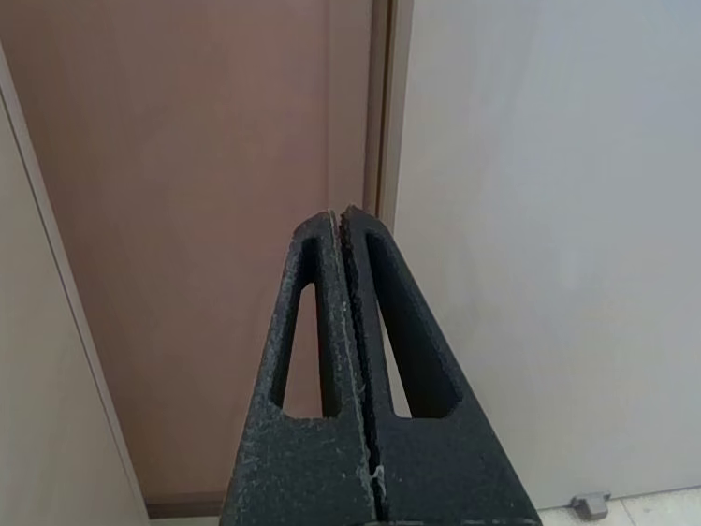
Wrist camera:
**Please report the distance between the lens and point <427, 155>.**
53.5 cm.

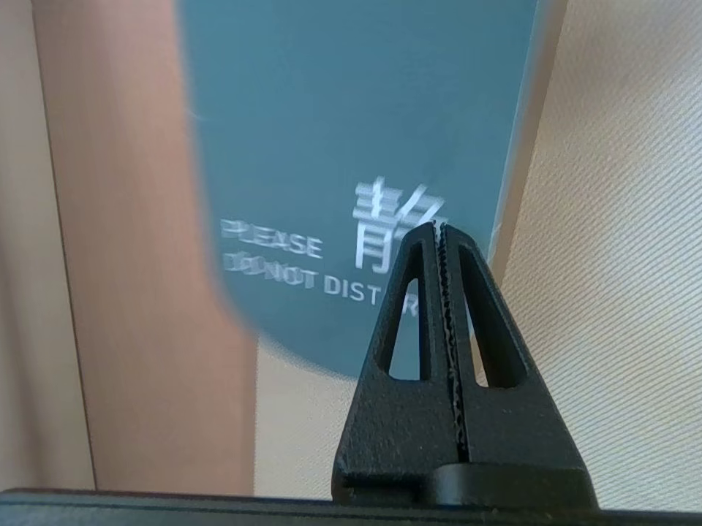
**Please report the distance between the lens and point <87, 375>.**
53.1 cm.

